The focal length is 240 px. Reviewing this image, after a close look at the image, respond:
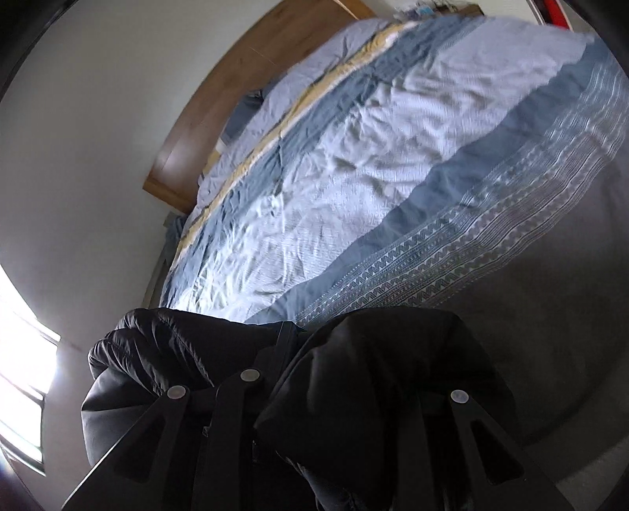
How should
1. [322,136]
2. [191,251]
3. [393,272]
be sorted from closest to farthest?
[393,272] < [322,136] < [191,251]

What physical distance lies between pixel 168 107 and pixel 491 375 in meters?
1.773

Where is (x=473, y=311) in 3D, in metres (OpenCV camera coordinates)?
(0.094, 0.027, 0.124)

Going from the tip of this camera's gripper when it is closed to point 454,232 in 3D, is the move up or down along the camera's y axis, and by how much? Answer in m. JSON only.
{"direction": "up", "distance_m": 0.062}

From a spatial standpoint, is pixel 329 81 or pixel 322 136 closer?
pixel 322 136

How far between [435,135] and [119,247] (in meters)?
2.072

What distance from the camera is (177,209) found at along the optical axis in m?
1.591

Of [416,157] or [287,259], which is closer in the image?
[416,157]

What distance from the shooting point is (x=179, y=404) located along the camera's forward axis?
0.064 metres

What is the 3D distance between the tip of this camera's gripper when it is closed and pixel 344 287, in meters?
0.094

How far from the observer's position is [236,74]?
988mm

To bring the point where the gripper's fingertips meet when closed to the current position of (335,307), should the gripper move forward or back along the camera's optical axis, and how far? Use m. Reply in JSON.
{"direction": "forward", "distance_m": 0.087}

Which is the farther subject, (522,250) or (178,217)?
(178,217)

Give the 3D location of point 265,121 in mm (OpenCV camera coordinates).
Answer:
(-247, -671, 947)

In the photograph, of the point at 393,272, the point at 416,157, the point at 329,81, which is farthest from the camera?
the point at 329,81

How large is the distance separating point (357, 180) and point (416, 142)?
85 millimetres

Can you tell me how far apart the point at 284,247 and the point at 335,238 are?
0.350 feet

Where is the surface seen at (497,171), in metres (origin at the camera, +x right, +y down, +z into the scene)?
(0.138, -0.074, 0.140)

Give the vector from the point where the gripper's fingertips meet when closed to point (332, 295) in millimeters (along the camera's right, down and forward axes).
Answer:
(11, -11, 98)

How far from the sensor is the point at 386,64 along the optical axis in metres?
0.425

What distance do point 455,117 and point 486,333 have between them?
0.720 feet

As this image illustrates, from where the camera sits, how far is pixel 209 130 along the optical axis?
1208 millimetres

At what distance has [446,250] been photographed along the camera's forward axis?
15.5 centimetres

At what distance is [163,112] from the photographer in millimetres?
1068

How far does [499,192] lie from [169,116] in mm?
1718

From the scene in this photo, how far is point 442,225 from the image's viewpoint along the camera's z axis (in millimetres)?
165

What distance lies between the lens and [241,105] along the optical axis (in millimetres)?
1091
